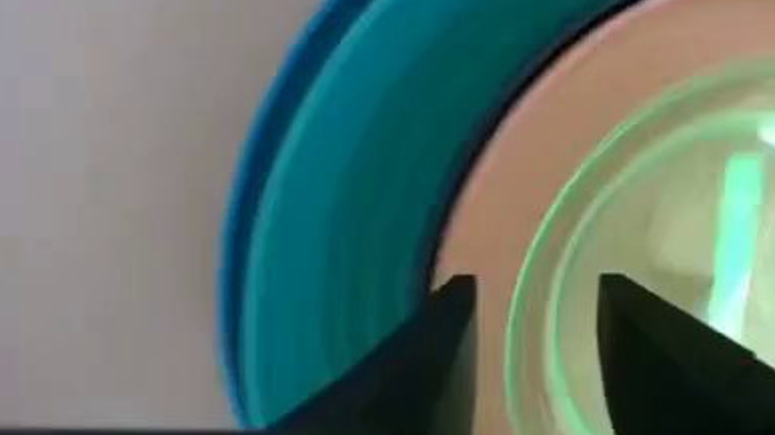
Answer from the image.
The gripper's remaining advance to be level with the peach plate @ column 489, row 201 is 0.061 meters.
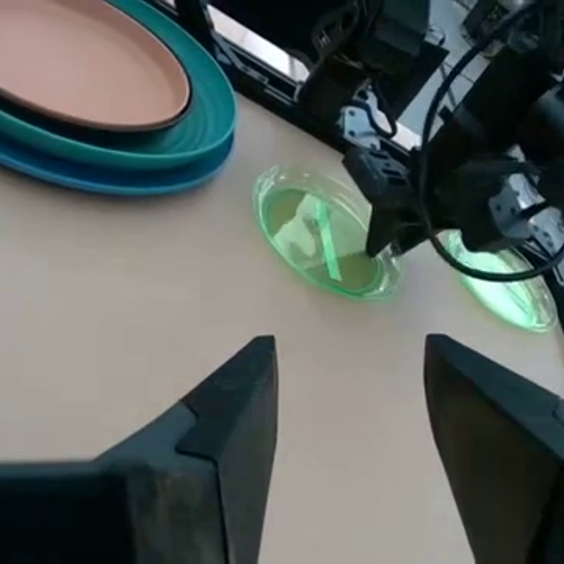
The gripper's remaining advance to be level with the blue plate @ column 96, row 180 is 0.238 meters.
